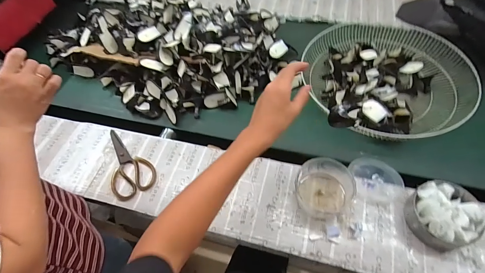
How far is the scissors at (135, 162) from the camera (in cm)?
67.2
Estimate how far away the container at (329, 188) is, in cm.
57.1
